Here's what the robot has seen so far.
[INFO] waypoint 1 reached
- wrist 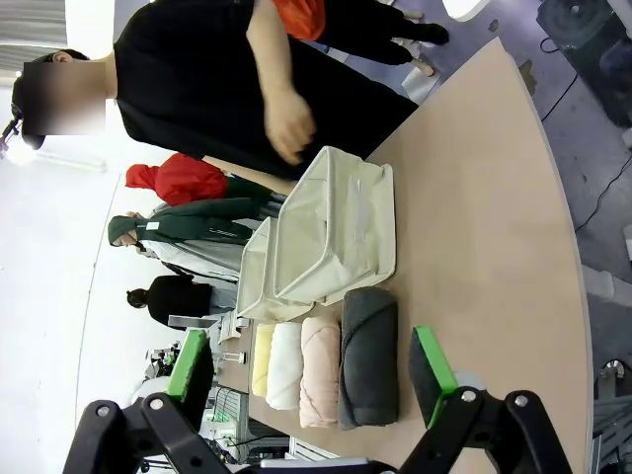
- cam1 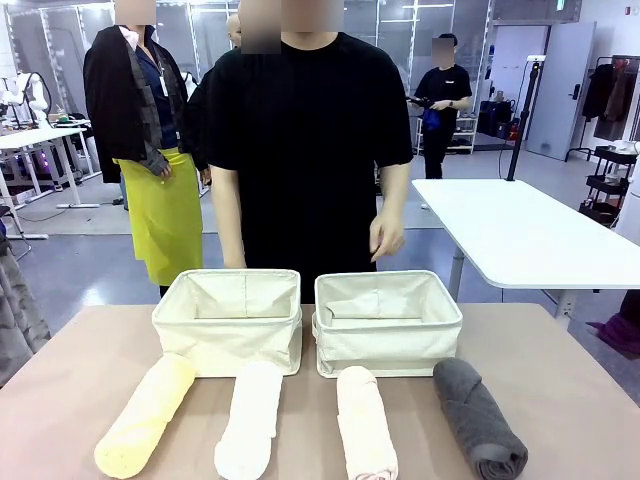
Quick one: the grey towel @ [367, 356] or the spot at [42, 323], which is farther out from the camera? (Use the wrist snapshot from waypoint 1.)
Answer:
Looks like the spot at [42, 323].
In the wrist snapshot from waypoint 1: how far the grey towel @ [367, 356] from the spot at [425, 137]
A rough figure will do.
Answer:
approx 14 inches
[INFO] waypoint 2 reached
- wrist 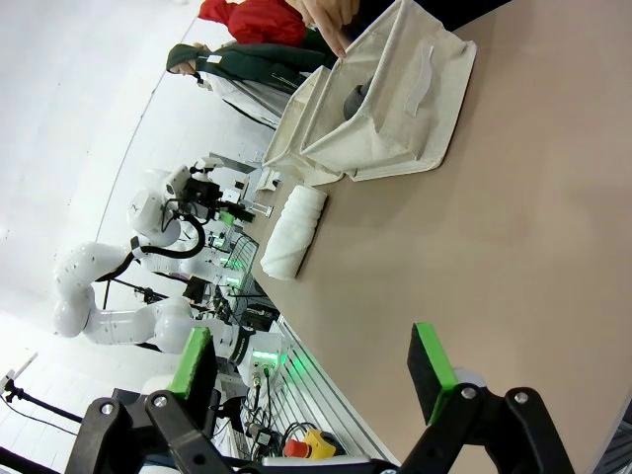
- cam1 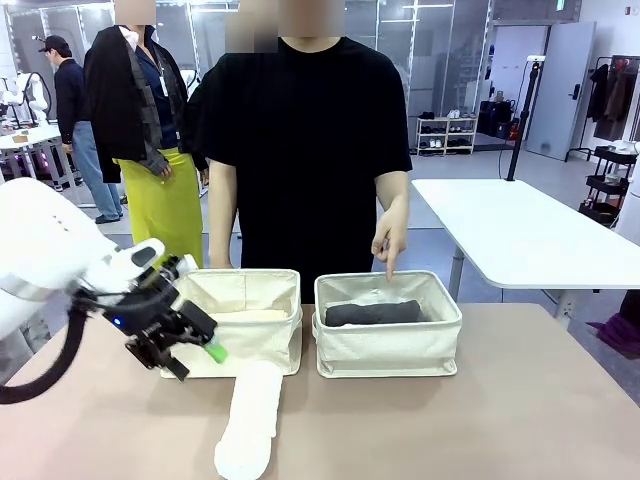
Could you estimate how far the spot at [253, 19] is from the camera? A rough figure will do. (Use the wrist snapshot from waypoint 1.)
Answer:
Depth: 24 inches.
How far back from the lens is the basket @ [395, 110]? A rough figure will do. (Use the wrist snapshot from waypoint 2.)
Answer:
Roughly 16 inches.
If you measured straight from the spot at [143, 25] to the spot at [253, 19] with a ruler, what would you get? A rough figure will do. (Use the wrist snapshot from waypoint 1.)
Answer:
About 9 inches apart.
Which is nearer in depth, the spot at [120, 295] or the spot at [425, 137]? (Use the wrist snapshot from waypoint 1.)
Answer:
The nearer one is the spot at [425, 137].
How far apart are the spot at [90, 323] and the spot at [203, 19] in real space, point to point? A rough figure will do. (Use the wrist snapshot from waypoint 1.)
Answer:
Approximately 175 inches.
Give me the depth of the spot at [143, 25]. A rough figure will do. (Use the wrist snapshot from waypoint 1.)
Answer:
23 inches or so.
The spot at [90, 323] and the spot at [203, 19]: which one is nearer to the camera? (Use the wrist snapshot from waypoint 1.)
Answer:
The nearer one is the spot at [203, 19].
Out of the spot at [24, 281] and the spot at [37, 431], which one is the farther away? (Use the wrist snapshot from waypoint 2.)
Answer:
I think the spot at [24, 281].
